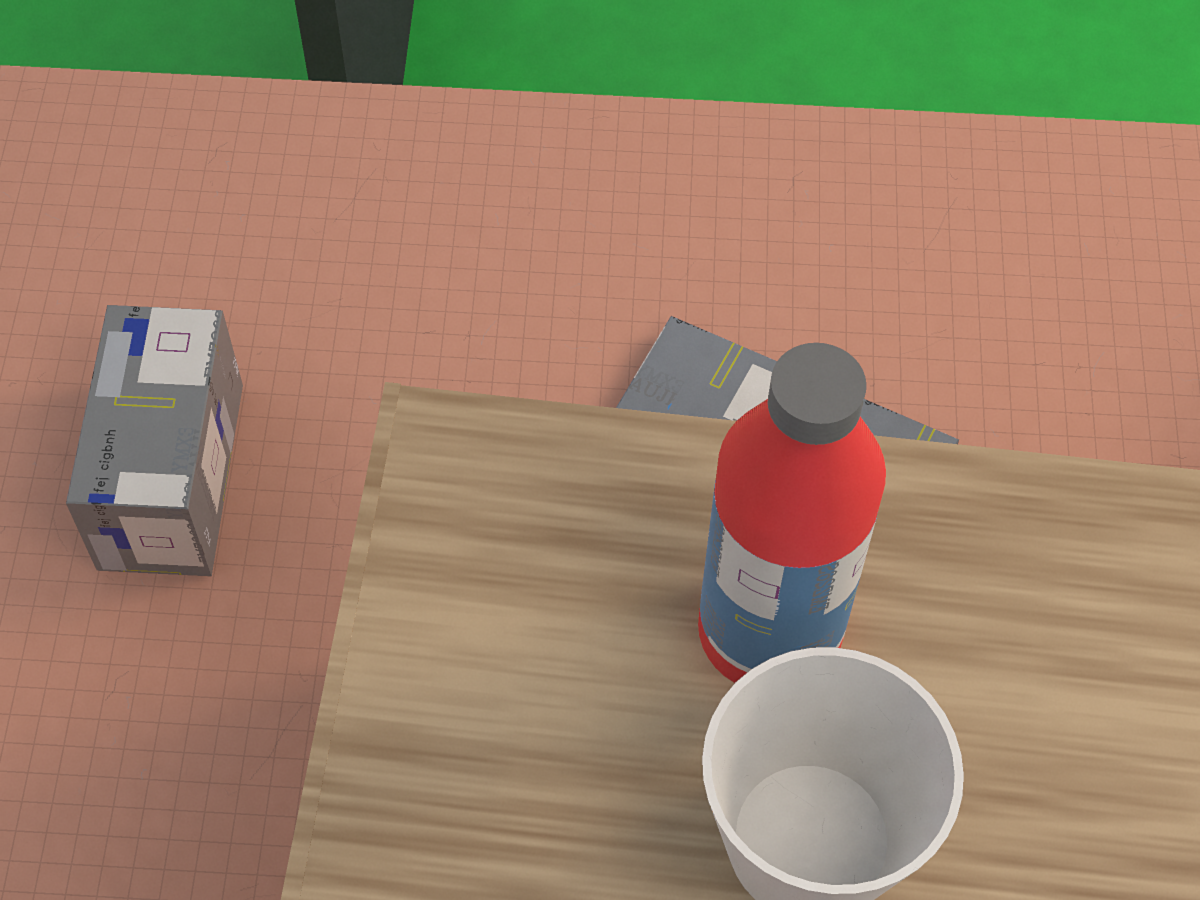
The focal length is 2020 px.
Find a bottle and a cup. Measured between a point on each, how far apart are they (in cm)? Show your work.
Bottle: pixel (791, 514), depth ~ 66.0 cm
Cup: pixel (830, 776), depth ~ 75.5 cm
Gap in the image plane ~ 10.4 cm
Depth gap = 75.5 - 66.0 = 9.5 cm
Straight-line distance = sqrt(gap in the image plane**2 + depth gap**2) = sqrt(10.4**2 + 9.5**2) = 14.1 cm
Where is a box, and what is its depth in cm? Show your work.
Position in the image: (156, 441)
Edges: (133, 572), (176, 308)
Span in the image = sqrt((176 - 133)**2 + (572 - 308)**2) = 267 px
Real span ~ 14.3 cm
Distance from the camera = focal length * real span / span in the image = 2020 * 14.3 / 267 = 108.2 cm
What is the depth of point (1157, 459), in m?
1.132
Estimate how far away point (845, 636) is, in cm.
78.8
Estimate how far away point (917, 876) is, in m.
0.740
